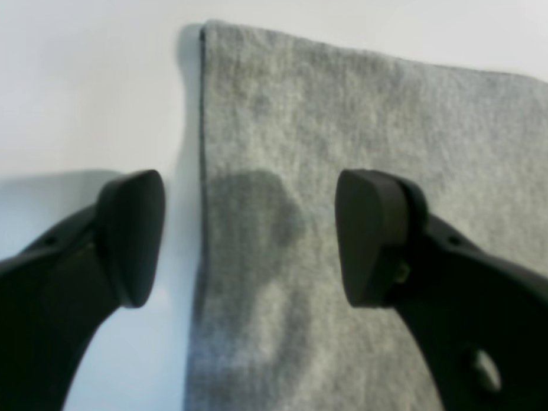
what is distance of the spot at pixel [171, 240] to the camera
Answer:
106mm.
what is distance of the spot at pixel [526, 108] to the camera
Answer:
144mm.
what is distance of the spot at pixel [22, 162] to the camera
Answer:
95mm.
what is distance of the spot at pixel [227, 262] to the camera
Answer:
103mm.
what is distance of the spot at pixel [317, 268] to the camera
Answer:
109mm.
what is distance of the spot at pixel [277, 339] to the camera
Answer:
103mm.
